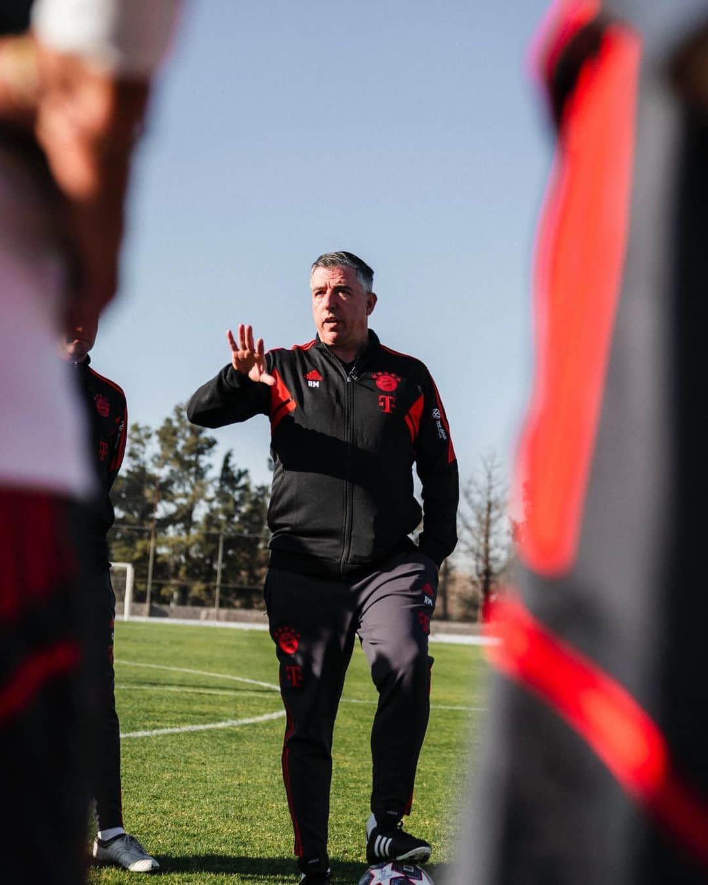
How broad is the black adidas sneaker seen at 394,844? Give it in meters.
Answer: About 0.114 m across.
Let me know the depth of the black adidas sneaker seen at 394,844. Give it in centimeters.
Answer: I'd estimate 472.3 cm.
